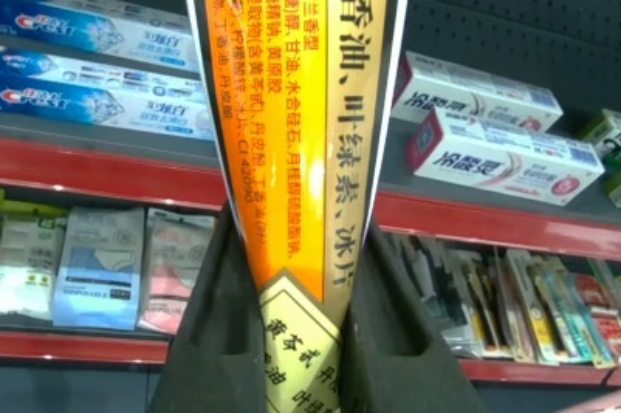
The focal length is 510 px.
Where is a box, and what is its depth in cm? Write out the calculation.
Pixel: (476, 152)
Opposite edges: (413, 138), (594, 177)
Apparent span = √((594 − 413)² + (177 − 138)²) = 185 px
Actual span ≈ 19.3 cm
Distance = focal length × actual span / apparent span = 510 × 19.3 / 185 = 53.2 cm
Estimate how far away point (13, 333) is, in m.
0.723
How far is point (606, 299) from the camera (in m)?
1.106
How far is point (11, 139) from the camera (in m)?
0.408
